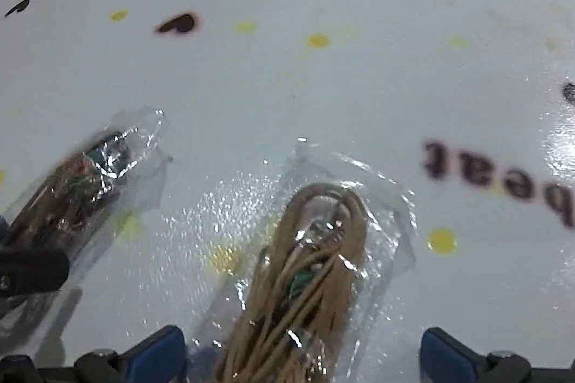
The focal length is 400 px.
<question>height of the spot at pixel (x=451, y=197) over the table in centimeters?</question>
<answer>0.0 cm.</answer>
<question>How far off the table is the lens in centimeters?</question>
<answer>16.1 cm.</answer>
